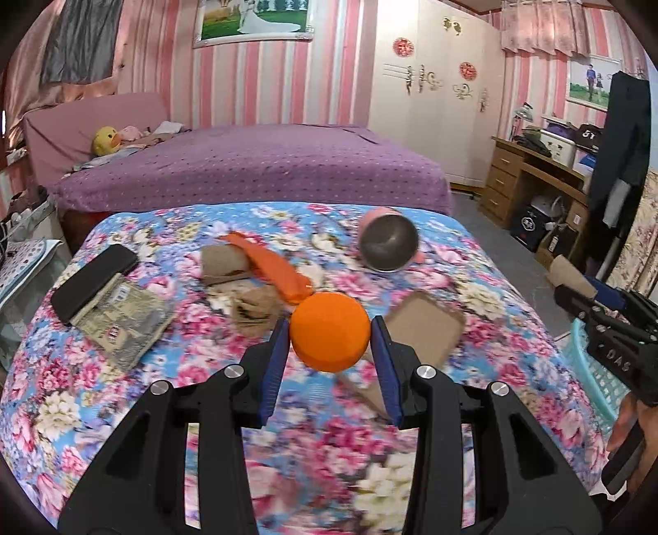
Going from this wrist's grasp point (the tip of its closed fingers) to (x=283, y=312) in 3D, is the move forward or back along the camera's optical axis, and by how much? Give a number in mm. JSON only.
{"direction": "forward", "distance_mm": 120}

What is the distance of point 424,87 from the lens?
6.192ft

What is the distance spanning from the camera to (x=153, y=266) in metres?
0.286

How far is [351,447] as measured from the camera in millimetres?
146

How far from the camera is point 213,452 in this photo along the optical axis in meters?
0.042

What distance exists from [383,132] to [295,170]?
1.620 meters

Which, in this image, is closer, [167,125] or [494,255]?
[494,255]

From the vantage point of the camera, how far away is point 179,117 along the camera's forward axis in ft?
7.263

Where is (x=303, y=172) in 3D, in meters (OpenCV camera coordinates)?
(-0.094, -0.337, 0.918)

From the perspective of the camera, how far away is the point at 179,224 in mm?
370

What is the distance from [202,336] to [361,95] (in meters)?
2.730

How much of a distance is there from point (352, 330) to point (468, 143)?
290.2cm

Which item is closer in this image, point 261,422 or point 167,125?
point 261,422

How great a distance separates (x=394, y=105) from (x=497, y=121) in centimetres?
132.3

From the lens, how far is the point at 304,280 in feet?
0.956

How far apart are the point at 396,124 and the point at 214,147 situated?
67.89 inches

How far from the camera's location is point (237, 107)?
2313 millimetres

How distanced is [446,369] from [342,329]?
0.524 feet

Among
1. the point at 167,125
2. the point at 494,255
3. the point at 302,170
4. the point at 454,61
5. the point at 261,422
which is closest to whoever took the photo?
the point at 261,422

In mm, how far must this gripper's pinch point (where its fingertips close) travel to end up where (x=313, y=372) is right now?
90

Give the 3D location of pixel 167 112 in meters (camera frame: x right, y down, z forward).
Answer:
(-1.883, -1.742, 2.138)

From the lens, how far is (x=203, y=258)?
265 millimetres

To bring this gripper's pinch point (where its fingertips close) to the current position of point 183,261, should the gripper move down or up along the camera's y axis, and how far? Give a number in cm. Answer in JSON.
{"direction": "up", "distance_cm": 3.6}

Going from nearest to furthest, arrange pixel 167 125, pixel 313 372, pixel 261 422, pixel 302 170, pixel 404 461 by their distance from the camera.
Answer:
pixel 261 422
pixel 404 461
pixel 313 372
pixel 302 170
pixel 167 125

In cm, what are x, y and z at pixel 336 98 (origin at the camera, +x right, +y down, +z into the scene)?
(8.4, -181.2, 241.6)

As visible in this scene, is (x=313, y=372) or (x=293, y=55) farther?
(x=293, y=55)

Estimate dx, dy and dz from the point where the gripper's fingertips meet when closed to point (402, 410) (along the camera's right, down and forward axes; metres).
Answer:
(0.021, 0.008, -0.069)
